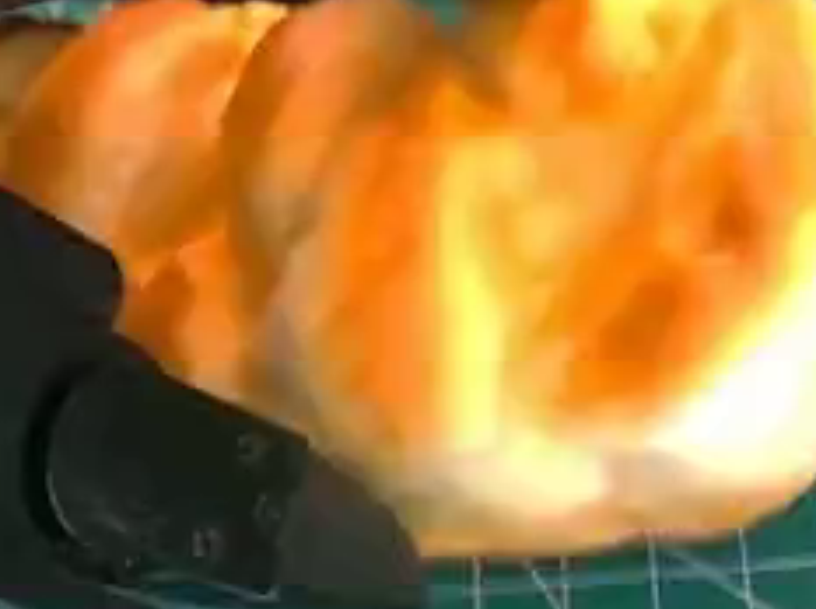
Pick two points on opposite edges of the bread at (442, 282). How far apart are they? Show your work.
Real size ≈ 4.7 cm
Edge pixels: (409, 2), (475, 555)
Apparent size = √((475 − 409)² + (555 − 2)²) = 557 px
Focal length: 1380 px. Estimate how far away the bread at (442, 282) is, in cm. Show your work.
Distance from the camera = focal length × real size / apparent size = 1380 × 4.7 / 557 = 11.6 cm
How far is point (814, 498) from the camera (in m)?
0.150
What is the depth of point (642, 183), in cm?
10.7
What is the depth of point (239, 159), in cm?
11.5
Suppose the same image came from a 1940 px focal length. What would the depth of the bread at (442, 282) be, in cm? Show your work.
Distance from the camera = focal length × real size / apparent size = 1940 × 4.7 / 557 = 16.4 cm
